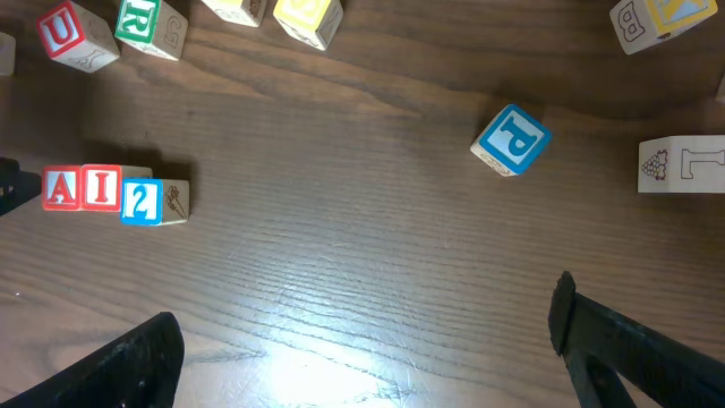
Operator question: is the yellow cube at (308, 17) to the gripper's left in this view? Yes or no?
yes
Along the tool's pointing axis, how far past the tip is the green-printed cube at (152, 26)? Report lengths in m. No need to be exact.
Close to 0.19 m.
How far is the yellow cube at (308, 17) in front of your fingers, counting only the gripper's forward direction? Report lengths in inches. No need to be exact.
Approx. 7 in.
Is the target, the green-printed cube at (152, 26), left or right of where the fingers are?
That's left.
